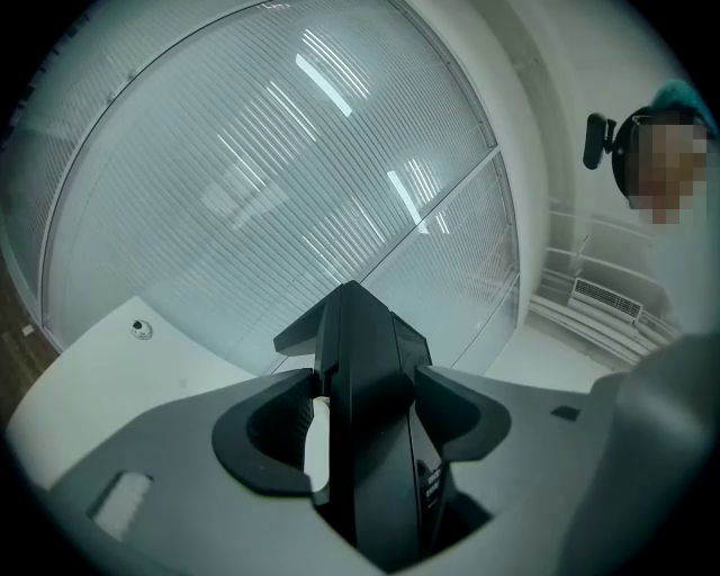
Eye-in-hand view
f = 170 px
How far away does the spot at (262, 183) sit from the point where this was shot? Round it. 0.39 meters
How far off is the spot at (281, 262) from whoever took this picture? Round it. 0.49 meters
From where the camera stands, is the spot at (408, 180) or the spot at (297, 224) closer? The spot at (297, 224)
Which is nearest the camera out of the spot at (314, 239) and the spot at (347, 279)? The spot at (314, 239)
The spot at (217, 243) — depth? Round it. 0.39 meters
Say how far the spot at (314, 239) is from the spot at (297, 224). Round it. 0.07 meters
